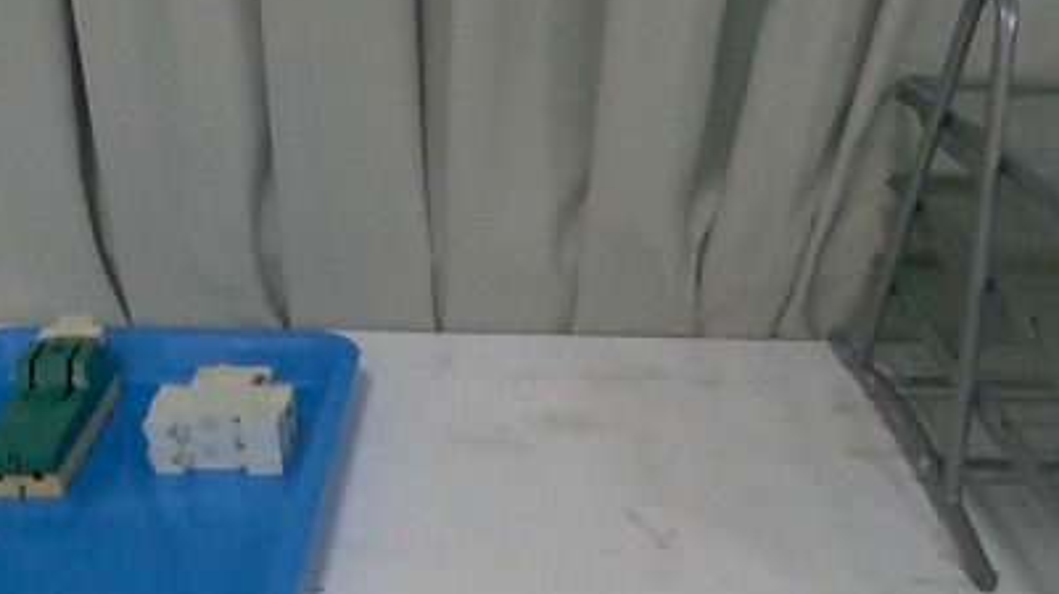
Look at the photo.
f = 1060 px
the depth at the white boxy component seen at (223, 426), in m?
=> 0.589 m
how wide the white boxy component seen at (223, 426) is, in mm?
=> 82 mm
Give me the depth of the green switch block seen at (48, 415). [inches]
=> 23.8 in
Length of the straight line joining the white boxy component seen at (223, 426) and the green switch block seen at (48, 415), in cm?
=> 10.6 cm
